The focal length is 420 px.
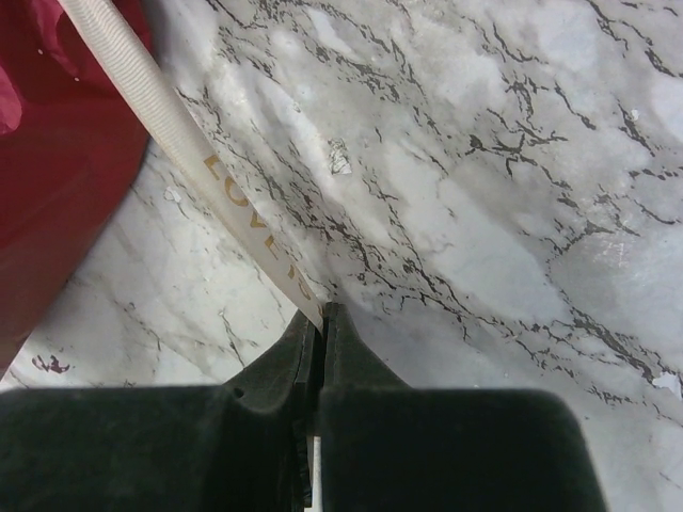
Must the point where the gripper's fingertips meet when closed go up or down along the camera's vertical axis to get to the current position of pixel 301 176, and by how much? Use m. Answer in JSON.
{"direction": "up", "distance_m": 0.048}

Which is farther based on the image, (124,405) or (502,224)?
(502,224)

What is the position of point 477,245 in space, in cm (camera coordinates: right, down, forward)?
(4.2, -0.4, 13.2)

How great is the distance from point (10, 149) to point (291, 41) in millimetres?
84

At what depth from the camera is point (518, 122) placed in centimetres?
11.9

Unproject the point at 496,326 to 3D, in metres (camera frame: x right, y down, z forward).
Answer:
(0.050, 0.022, 0.138)

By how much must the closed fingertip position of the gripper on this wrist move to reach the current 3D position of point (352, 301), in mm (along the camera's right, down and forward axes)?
(9, -4, 1)

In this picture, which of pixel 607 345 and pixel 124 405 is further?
pixel 607 345

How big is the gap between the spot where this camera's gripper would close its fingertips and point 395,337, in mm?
25

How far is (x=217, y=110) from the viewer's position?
0.145m

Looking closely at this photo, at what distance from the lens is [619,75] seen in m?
0.109

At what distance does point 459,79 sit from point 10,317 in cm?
18.0

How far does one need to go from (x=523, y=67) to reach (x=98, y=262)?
0.179m

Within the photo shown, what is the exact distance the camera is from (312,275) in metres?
0.152

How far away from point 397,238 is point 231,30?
0.087 m

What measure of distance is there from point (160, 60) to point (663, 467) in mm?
218

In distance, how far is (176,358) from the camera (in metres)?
0.184

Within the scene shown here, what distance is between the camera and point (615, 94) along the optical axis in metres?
0.110

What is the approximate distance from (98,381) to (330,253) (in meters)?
0.143

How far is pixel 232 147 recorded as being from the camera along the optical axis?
14.7 centimetres

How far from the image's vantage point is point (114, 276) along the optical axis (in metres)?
0.181

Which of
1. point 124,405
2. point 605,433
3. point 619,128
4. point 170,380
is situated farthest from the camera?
point 170,380

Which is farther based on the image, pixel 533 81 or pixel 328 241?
pixel 328 241

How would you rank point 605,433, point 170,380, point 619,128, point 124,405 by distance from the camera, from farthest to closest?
point 170,380, point 605,433, point 619,128, point 124,405

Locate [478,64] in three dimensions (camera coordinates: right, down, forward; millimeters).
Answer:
(38, -55, 117)

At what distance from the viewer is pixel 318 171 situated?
0.140m

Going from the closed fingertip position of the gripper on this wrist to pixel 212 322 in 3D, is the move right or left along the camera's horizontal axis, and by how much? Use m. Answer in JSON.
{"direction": "left", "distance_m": 0.049}
